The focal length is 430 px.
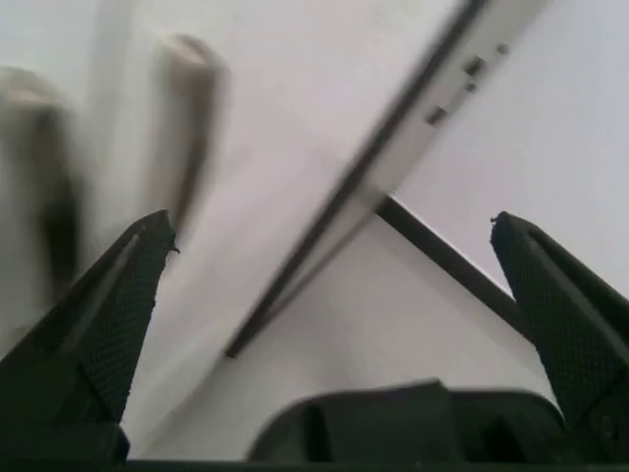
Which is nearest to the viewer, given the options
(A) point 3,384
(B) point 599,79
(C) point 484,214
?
(A) point 3,384

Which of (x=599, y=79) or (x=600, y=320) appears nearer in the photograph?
(x=600, y=320)

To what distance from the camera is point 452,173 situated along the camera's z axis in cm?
95.1

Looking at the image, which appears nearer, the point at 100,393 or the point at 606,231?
the point at 100,393

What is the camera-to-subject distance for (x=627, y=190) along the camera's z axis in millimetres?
821

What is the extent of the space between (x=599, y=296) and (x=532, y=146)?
866 mm

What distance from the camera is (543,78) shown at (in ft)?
2.61

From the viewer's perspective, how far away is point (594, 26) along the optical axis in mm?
724

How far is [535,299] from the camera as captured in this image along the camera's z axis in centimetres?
10.8

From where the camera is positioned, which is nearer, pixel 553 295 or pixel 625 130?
pixel 553 295

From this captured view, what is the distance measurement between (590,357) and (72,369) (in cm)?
9.9

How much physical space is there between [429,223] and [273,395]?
547 millimetres

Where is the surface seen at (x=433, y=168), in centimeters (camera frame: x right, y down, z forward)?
(26.2, -15.0, 96.5)

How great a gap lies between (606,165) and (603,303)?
2.902 feet

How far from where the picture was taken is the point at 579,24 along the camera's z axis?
2.389 ft

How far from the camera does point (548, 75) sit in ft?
2.59

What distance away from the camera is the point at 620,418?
0.259ft

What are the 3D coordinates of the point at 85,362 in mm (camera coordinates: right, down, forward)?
(-41, 23, 74)

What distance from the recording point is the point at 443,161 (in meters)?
0.95

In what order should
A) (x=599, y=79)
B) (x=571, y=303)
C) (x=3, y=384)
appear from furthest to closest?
(x=599, y=79)
(x=571, y=303)
(x=3, y=384)

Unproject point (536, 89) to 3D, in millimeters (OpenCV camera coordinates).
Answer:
(413, -273, 810)

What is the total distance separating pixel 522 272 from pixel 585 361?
3.1 cm

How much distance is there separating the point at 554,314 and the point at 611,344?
1.8 centimetres
